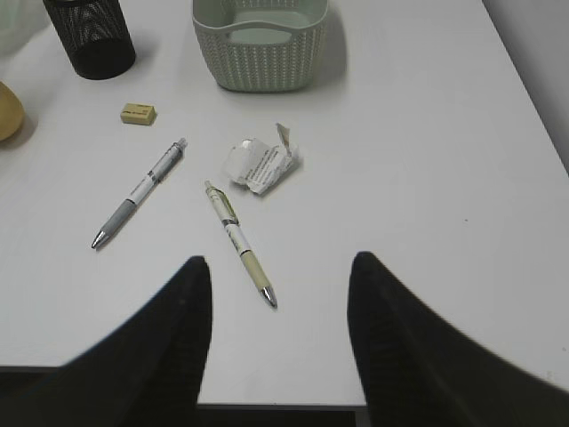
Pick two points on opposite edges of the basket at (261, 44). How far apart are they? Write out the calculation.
Actual size ≈ 13.4 cm
Edge pixels: (200, 45), (323, 45)
Size in pixels = 323 - 200 = 123 px
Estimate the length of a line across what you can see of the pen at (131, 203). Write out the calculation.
Actual size ≈ 14.5 cm
Edge pixels: (92, 248), (185, 141)
Size in pixels = √((185 - 92)² + (248 - 141)²) = 142 px
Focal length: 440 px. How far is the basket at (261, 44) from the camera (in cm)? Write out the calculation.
Depth = focal length · actual size / size in pixels = 440 · 13.4 / 123 = 47.9 cm
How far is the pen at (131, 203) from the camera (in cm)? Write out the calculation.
Depth = focal length · actual size / size in pixels = 440 · 14.5 / 142 = 44.9 cm
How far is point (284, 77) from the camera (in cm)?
49.6
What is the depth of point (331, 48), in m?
0.568
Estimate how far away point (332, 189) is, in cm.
42.6
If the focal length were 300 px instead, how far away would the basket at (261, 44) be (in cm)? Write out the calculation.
Depth = focal length · actual size / size in pixels = 300 · 13.4 / 123 = 32.7 cm
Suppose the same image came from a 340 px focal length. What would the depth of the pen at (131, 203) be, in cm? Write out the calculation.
Depth = focal length · actual size / size in pixels = 340 · 14.5 / 142 = 34.7 cm
